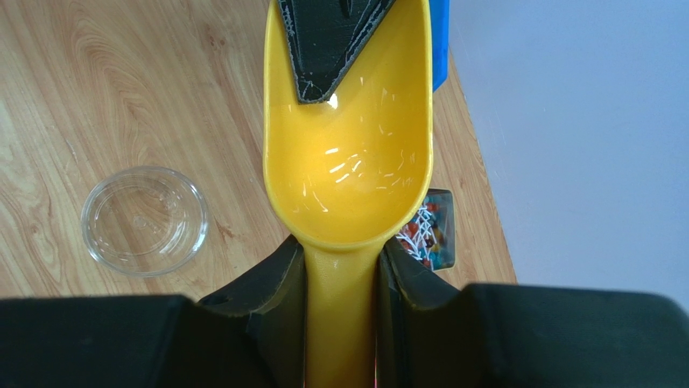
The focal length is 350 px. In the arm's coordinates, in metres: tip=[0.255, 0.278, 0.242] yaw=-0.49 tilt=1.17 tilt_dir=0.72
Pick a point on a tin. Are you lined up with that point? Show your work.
Tin: pixel (449, 226)
Going straight down, the gripper lands at: (187, 241)
Offset right in the picture: about 0.368 m
Offset up in the picture: about 0.025 m
Picture right, in the arm's axes = (cos(yaw), sin(yaw)) = (cos(-0.49), sin(-0.49)) = (0.882, -0.471)
Picture up, in the arm's axes = (-sin(yaw), cos(yaw)) = (0.471, 0.882)
Move = offset right * picture right + offset up * picture up = 0.368 * (0.882, -0.471) + 0.025 * (0.471, 0.882) = (0.336, -0.151) m
Target = tip + move = (0.255, 0.278) + (0.336, -0.151) = (0.591, 0.127) m
Distance to move = sqrt(0.336^2 + (-0.151)^2) = 0.368 m
Lined up (within 0.02 m)? 0.368 >= 0.02, so no
